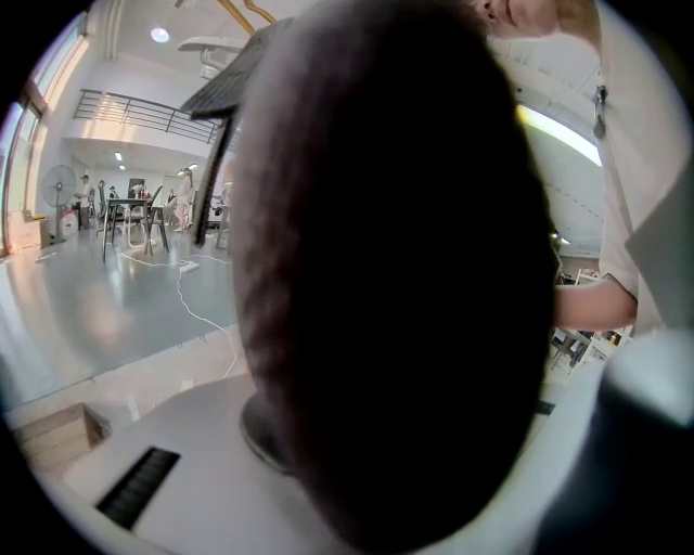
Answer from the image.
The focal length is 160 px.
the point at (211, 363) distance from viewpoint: 767mm
